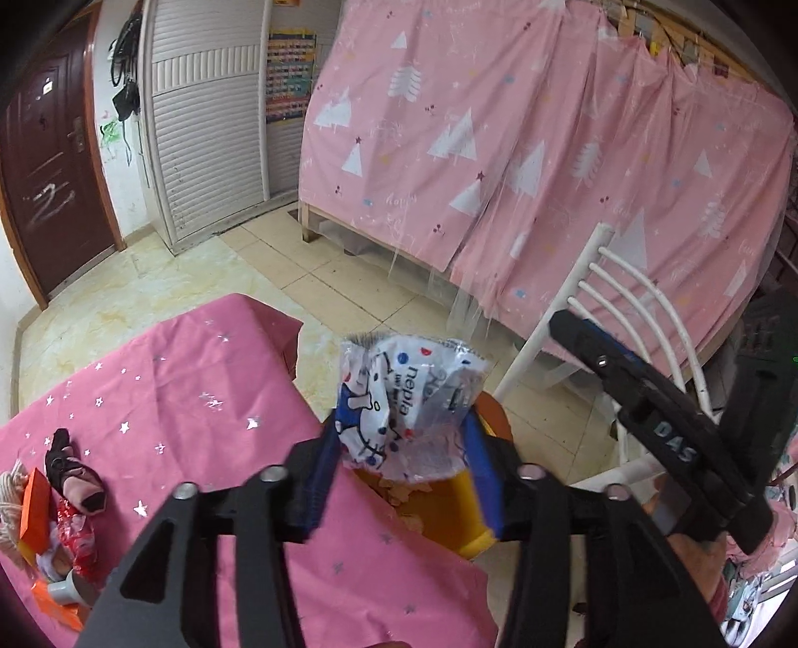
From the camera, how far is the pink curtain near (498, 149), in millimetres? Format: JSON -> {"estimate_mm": 883}
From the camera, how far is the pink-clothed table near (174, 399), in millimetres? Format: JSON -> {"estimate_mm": 207}
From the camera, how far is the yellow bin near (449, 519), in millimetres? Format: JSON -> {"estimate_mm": 426}
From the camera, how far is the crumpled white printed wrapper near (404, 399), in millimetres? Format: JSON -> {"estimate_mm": 110}
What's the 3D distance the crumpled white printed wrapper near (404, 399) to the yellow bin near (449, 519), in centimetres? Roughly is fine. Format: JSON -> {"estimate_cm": 42}
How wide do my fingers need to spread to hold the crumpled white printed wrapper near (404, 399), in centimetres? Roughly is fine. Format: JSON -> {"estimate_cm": 5}
